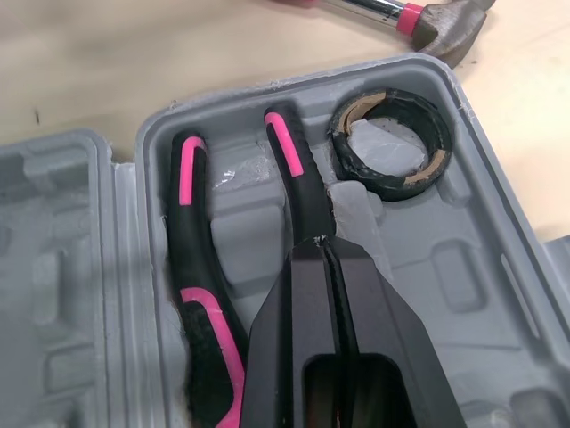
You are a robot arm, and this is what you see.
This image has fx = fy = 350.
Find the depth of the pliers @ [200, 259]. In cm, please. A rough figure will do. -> About 11cm from the camera.
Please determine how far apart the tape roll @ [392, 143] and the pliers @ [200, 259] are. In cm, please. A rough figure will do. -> My estimate is 8cm.
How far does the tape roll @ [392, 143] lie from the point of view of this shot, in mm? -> Estimated at 134mm.
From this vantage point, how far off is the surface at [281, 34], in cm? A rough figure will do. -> Somewhere near 17cm.
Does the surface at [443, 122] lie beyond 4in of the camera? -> yep
